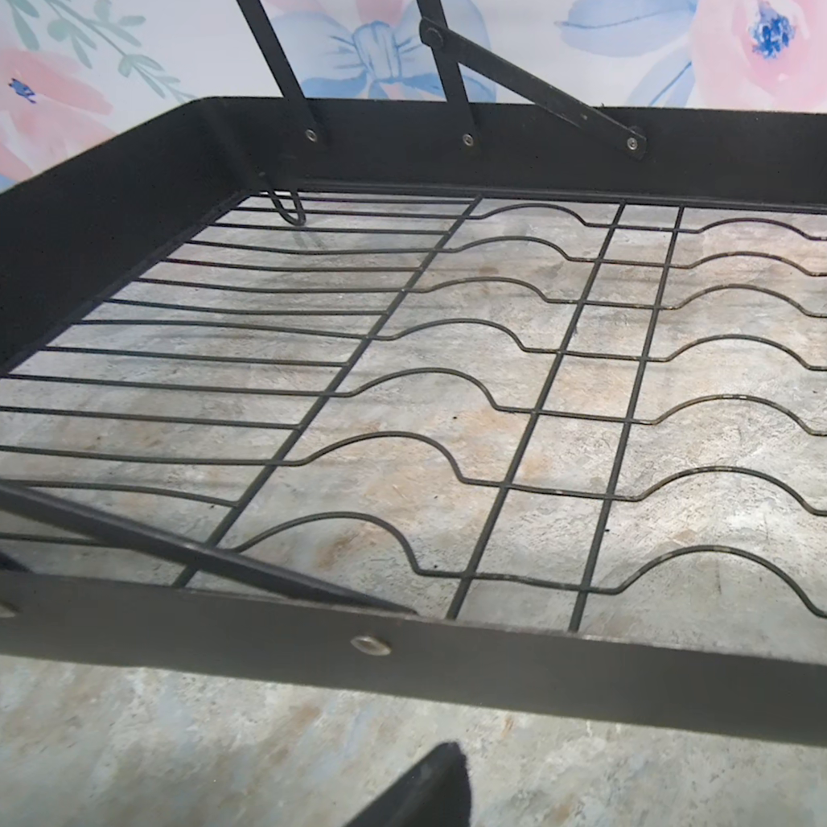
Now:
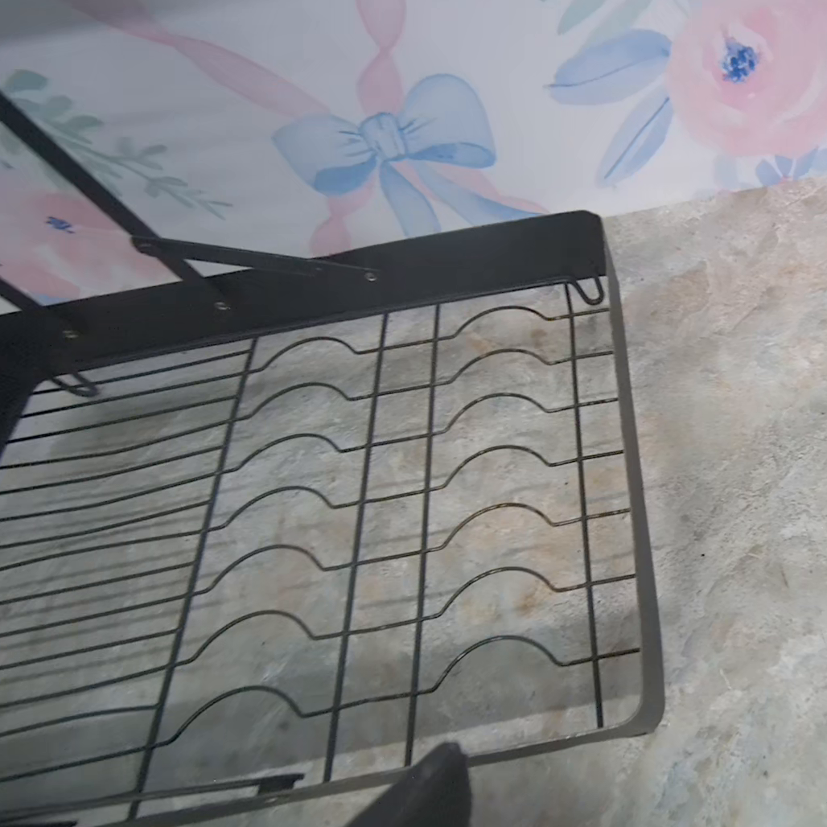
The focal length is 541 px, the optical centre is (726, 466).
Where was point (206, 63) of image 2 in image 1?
out of view
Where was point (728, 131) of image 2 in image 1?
hidden
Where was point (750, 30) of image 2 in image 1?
out of view
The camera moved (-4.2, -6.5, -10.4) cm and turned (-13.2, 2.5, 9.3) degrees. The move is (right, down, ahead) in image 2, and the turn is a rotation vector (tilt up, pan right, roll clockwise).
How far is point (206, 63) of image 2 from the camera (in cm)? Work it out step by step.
In image 1: out of view, so can't triangulate
Depth ≈ 32.7 cm
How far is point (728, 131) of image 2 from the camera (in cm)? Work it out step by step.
In image 1: hidden, so can't triangulate
Depth ≈ 42.0 cm
